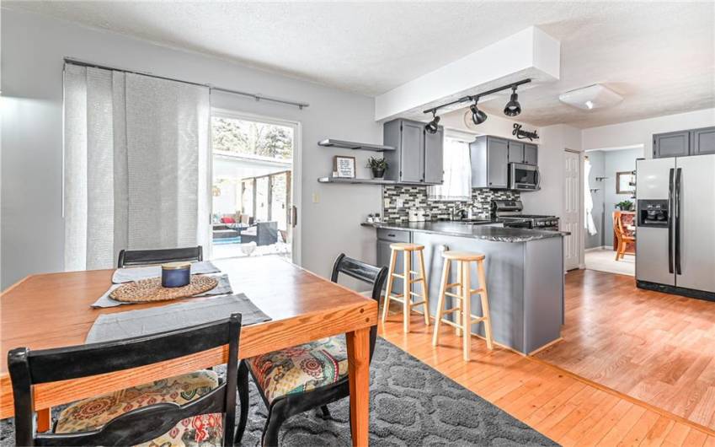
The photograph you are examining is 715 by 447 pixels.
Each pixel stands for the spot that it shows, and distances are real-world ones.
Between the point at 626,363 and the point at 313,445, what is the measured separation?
7.75 ft

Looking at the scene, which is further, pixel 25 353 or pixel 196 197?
pixel 196 197

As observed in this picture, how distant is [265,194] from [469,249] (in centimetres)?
213

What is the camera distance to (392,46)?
282 cm

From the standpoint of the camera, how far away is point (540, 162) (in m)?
5.83

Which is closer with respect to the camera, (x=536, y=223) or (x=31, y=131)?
(x=31, y=131)

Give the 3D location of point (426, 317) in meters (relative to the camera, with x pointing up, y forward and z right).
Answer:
(-0.90, 3.15, 0.66)

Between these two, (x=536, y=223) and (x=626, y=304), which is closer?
(x=626, y=304)

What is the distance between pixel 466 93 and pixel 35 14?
11.3 feet

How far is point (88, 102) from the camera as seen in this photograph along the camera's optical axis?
254 centimetres

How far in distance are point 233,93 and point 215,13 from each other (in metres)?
0.88

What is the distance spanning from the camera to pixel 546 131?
18.9ft

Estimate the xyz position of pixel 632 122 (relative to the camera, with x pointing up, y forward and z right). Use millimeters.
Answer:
(1652, 5387, 4520)

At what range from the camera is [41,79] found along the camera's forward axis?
243 centimetres

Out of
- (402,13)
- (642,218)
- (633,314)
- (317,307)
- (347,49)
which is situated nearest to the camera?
(317,307)

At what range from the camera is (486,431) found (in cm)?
167

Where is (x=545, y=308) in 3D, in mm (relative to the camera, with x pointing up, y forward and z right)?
(-689, 2672, 1529)

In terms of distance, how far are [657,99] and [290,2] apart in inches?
188

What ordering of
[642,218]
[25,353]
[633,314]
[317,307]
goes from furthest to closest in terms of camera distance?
[642,218]
[633,314]
[317,307]
[25,353]

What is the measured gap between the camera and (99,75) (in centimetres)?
257

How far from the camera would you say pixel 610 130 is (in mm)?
5672

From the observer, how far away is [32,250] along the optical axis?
96.0 inches

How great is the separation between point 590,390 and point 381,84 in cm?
330
